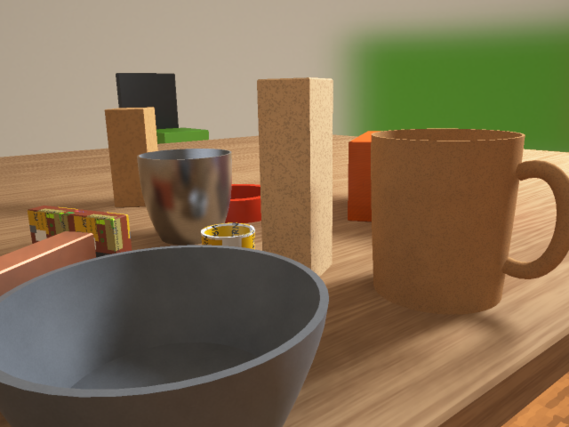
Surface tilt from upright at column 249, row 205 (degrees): 0
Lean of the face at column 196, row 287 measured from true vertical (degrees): 19
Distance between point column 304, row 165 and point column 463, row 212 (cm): 10.1
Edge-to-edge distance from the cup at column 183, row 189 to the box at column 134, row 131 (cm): 10.4
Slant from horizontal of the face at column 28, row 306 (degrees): 76
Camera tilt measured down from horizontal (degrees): 14
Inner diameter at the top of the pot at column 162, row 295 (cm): 12.3
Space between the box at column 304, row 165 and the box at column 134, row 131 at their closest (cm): 25.5
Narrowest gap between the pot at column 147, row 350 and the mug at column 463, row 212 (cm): 8.6
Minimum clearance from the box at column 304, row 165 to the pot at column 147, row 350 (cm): 8.2
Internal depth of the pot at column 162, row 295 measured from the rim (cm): 4.5
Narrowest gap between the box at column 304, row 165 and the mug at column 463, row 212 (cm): 3.3
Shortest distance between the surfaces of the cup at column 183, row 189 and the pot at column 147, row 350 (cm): 15.6
